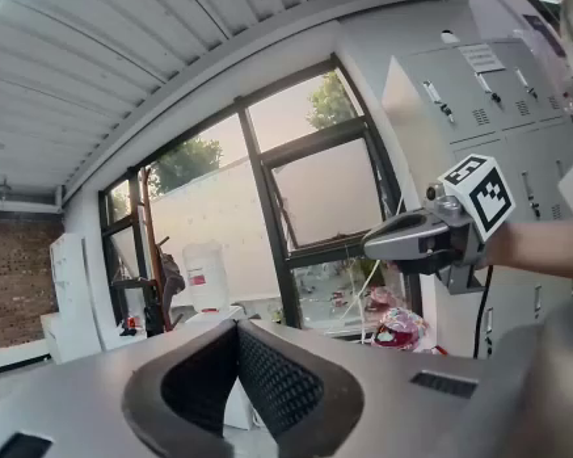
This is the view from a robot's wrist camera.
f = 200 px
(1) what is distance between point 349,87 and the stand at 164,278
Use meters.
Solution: Close to 1.849 meters.
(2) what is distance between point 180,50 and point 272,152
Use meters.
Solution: Close to 1.202 meters.
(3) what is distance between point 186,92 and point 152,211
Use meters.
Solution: Close to 1.406 meters.
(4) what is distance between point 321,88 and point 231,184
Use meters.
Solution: Close to 1.178 meters.
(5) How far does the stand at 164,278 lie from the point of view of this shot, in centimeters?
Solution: 77.1 centimeters or so.
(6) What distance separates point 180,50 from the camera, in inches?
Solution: Roughly 44.7 inches.
